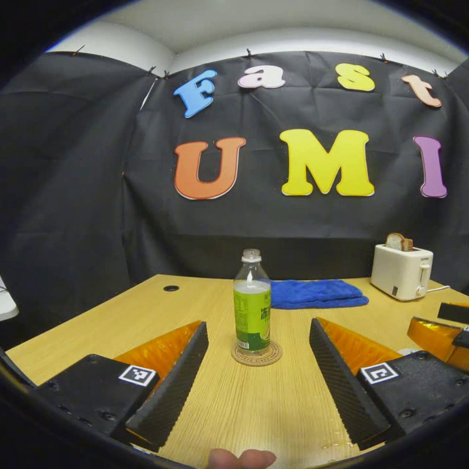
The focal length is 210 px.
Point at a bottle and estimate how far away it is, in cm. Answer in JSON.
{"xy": [252, 282], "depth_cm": 28.4}
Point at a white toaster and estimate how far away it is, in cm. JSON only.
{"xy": [400, 277], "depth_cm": 46.6}
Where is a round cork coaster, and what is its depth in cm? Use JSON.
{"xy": [255, 360], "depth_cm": 28.3}
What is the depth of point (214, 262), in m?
0.761
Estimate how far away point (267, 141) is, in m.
0.702
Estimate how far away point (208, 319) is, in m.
0.432
